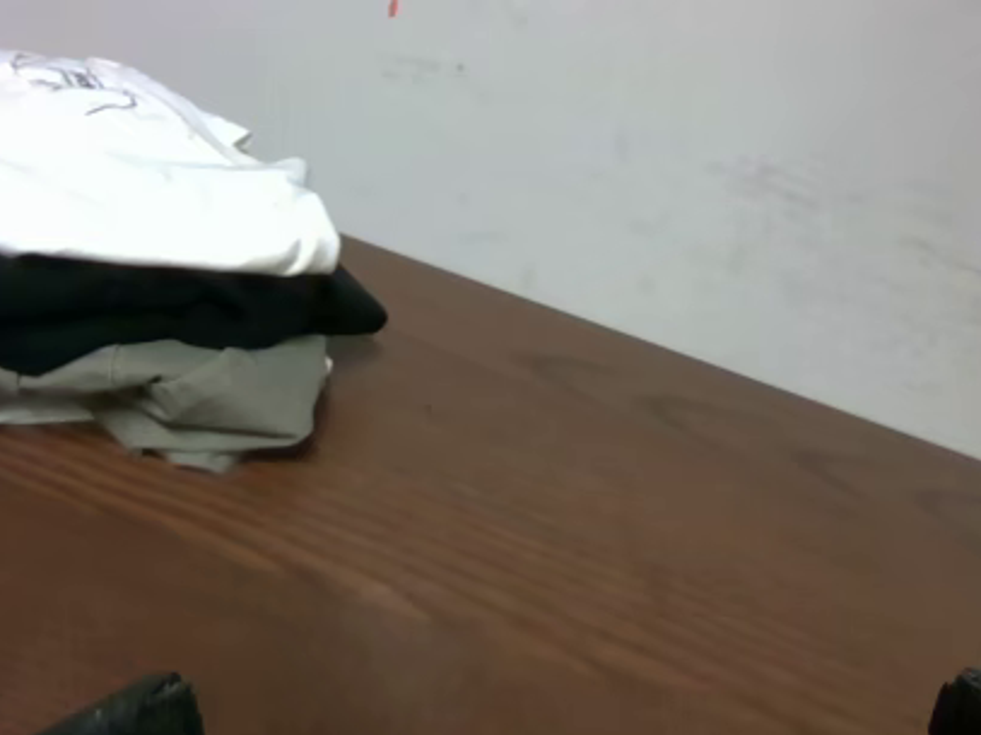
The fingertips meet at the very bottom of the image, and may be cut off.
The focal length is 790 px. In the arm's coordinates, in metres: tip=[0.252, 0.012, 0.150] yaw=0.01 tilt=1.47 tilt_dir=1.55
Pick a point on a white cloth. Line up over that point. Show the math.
White cloth: at (13, 153)
Going straight down, the gripper lands: below the image
Error right in the image ≈ -0.213 m
Error up in the image ≈ 0.250 m
Image right, in the arm's axes = (cos(yaw), sin(yaw)) = (cos(0.01), sin(0.01)) = (1.000, 0.010)
Image up, in the arm's axes = (-sin(yaw), cos(yaw)) = (-0.010, 1.000)
Move = error right * image right + error up * image up = -0.213 * (1.000, 0.010) + 0.250 * (-0.010, 1.000) = (-0.215, 0.248) m
Goal = tip + move = (0.252, 0.012) + (-0.215, 0.248) = (0.037, 0.260) m
Length of the move = sqrt((-0.215)^2 + 0.248^2) = 0.328 m
Lined up before the move (within 0.02 m)? 0.328 >= 0.02, so no
